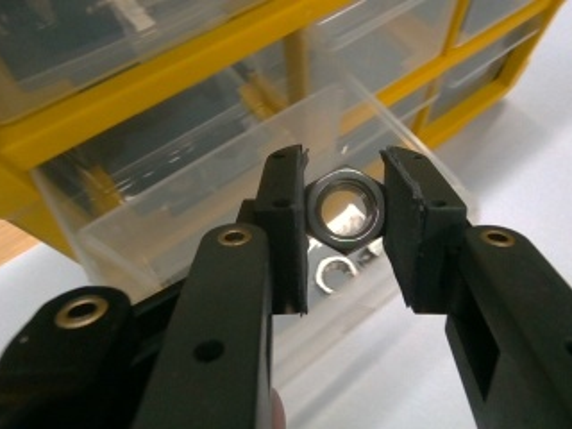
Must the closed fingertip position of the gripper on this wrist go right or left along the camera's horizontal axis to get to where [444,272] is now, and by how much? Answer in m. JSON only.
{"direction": "right", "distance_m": 0.022}

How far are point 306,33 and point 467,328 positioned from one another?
5.53 inches

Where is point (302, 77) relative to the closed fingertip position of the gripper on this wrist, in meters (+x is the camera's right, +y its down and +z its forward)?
(-0.006, -0.064, 0.087)

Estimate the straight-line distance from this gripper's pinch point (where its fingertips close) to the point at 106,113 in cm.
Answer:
8.8

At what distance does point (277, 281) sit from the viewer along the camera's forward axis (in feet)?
0.301

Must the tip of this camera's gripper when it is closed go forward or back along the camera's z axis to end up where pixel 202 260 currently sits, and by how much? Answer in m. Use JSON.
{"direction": "back", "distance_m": 0.032}

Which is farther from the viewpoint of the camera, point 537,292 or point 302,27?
point 302,27

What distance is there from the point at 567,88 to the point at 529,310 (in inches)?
18.13

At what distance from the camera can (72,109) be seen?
135 mm

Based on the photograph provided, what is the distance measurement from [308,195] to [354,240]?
0.66 inches

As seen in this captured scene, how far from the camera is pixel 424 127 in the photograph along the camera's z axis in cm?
35.2

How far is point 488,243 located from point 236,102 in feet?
0.715

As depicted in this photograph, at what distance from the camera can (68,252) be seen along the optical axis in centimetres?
17.9

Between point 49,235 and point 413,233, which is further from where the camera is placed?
point 49,235

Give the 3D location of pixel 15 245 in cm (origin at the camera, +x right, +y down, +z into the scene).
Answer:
(-24.5, 2.8, 37.4)

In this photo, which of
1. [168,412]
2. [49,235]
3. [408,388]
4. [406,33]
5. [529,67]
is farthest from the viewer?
[529,67]

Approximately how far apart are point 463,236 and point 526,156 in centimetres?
35.2

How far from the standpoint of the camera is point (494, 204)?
340 mm

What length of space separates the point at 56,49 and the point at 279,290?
0.103 m

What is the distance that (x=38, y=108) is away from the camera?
13.3 centimetres

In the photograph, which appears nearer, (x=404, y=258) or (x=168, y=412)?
(x=168, y=412)

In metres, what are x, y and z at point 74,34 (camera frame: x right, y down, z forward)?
(-0.065, -0.055, 0.125)

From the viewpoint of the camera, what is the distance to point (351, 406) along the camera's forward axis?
27.6 centimetres

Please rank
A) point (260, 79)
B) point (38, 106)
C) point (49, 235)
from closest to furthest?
point (38, 106), point (49, 235), point (260, 79)

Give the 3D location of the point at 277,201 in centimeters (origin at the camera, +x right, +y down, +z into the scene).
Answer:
(-0.2, -0.3, 8.9)

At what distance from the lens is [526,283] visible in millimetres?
64

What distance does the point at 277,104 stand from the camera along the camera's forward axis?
0.784ft
